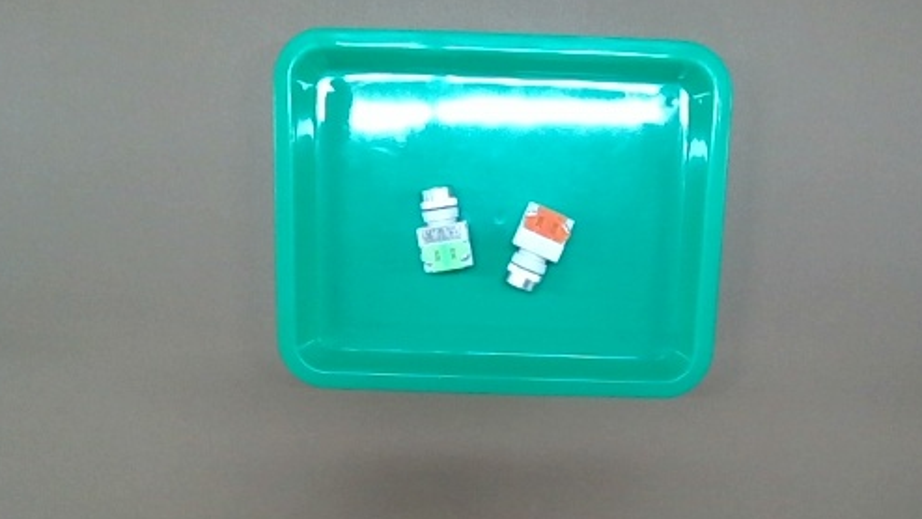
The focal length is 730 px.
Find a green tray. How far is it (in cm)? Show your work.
Location: (603, 129)
Edges: (277, 206), (721, 220)
Size in the image = √((721 - 277)² + (220 - 206)²) = 444 px
Real size ≈ 33.0 cm
Depth = focal length × real size / size in the image = 730 × 33.0 / 444 = 54.3 cm
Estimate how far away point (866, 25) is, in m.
0.542
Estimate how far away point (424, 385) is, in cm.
55.4
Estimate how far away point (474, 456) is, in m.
0.594
